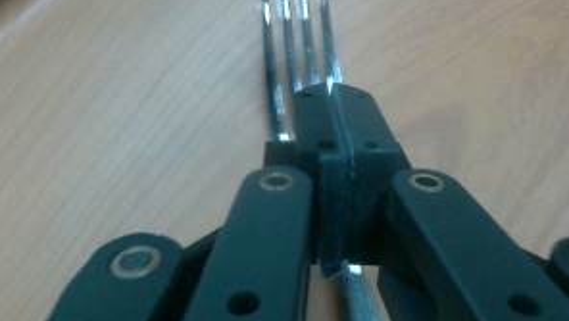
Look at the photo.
For this image, is the spot at pixel [29, 110] less than 15 cm away from the camera? Yes or no? yes
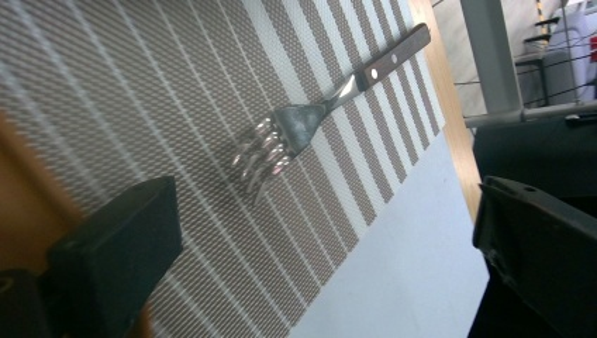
For this image, is the fork @ [317, 117] less than 6.7 cm away from the camera? Yes or no? no
